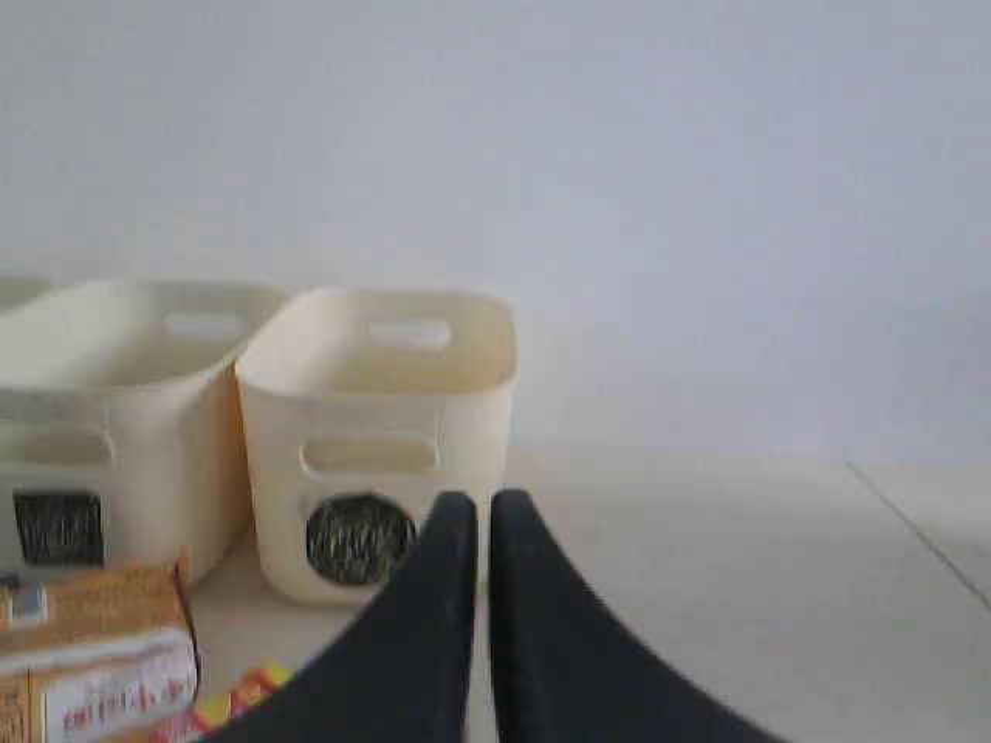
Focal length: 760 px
What's the remaining forward stroke to the circle bin located at x=378, y=432? A rough figure will do.
=> 11 in from the fingertips.
What's the remaining forward stroke to the square bin located at x=109, y=420? A rough figure will do.
=> 11 in from the fingertips.
What's the remaining forward stroke to the orange packet located at x=95, y=650? A rough figure will do.
=> 7 in from the fingertips.
which direction should the robot hand go, and how much, to face the orange packet located at x=95, y=650 straight on
A rough figure will do.
=> I'd say 7 in left and 8 in down.
How far apart sideways are the gripper tips and the square bin located at x=109, y=420, and in what direction? A rough figure will do.
=> 8 in left or so.
